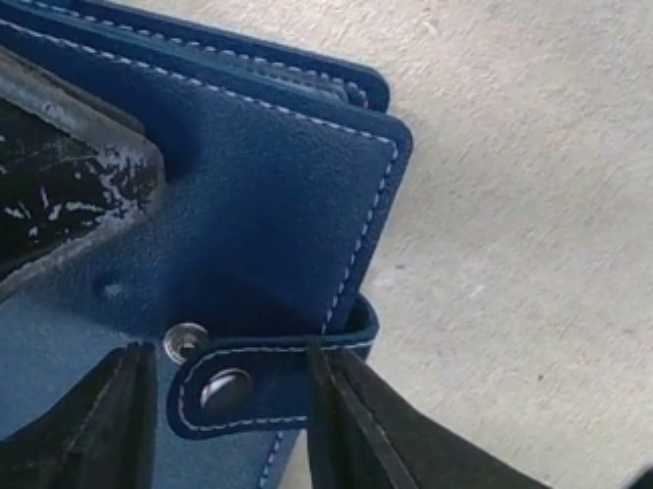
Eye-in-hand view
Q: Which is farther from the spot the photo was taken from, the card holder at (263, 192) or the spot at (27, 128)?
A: the card holder at (263, 192)
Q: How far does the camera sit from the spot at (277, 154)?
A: 14.7 centimeters
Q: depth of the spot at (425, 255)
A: 17.4 centimeters
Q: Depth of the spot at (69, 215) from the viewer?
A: 12.3 centimeters
